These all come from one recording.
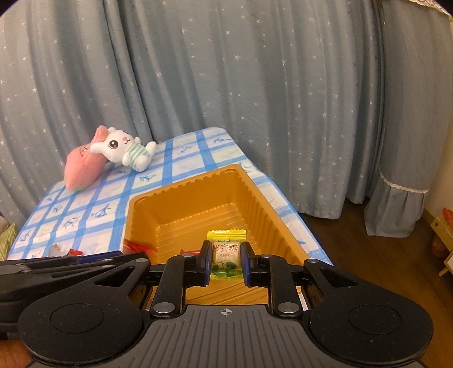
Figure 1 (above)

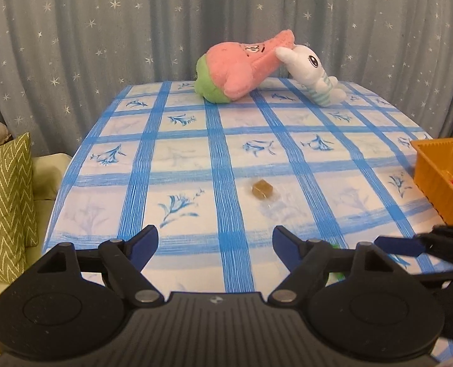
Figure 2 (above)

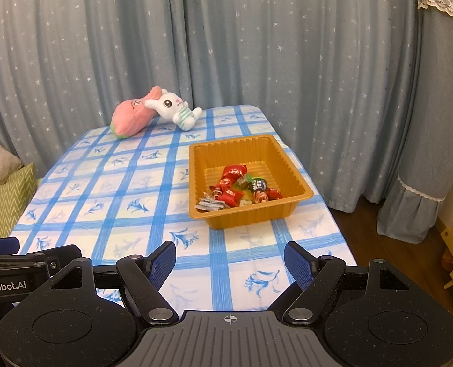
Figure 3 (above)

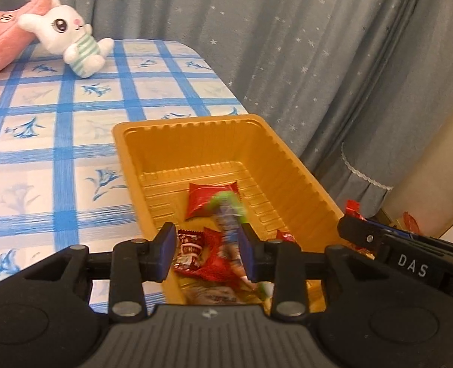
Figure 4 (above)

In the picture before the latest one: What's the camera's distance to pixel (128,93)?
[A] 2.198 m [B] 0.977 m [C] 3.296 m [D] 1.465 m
[B] 0.977 m
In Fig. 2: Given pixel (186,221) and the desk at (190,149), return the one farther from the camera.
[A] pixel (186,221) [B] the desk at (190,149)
[B] the desk at (190,149)
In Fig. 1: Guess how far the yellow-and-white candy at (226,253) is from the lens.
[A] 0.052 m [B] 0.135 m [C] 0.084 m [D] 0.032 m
[B] 0.135 m
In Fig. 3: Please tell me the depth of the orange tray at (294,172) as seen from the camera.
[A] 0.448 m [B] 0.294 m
[A] 0.448 m
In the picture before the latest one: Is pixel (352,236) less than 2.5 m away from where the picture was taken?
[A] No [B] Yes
[B] Yes
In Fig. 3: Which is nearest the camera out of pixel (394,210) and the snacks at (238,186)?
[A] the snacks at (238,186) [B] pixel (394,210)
[A] the snacks at (238,186)
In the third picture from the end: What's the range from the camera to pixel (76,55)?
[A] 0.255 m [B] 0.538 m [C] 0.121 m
[B] 0.538 m
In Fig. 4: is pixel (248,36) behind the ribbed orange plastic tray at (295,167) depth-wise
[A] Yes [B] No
[A] Yes
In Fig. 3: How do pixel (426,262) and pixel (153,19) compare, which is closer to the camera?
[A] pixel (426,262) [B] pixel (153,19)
[B] pixel (153,19)
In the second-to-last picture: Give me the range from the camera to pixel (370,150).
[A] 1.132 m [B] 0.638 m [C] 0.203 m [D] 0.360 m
[A] 1.132 m
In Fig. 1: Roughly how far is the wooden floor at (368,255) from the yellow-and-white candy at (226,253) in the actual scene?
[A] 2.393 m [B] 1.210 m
[B] 1.210 m
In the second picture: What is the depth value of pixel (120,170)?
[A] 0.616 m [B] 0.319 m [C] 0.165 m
[B] 0.319 m
